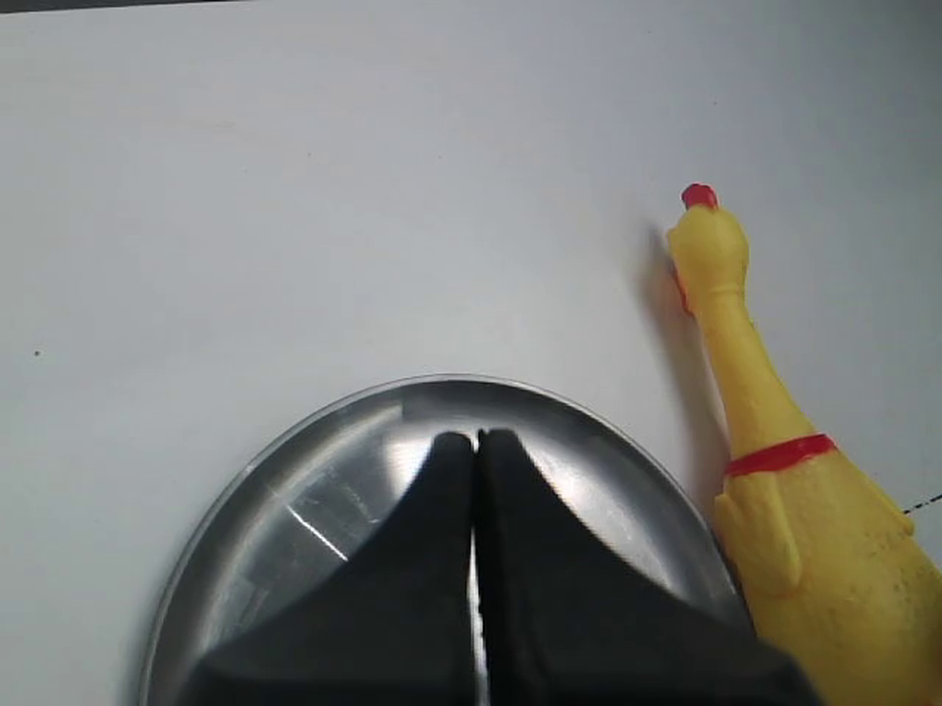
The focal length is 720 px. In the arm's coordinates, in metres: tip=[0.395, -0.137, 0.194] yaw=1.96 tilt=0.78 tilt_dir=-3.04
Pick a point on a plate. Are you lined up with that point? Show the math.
Plate: pixel (311, 487)
Where the gripper would land if lowered vertically: (336, 573)
Offset right in the picture ~ -0.014 m
Offset up in the picture ~ 0.035 m
Picture right, in the arm's axes = (cos(yaw), sin(yaw)) = (cos(1.96), sin(1.96)) = (-0.379, 0.925)
Picture up, in the arm's axes = (-sin(yaw), cos(yaw)) = (-0.925, -0.379)
Move = offset right * picture right + offset up * picture up = -0.014 * (-0.379, 0.925) + 0.035 * (-0.925, -0.379) = (-0.027, -0.026) m
New position = tip + move = (0.395, -0.137) + (-0.027, -0.026) = (0.368, -0.163) m
Distance to move = sqrt((-0.027)**2 + (-0.026)**2) = 0.037 m
Lined up (within 0.02 m)? 0.037 >= 0.02, so no
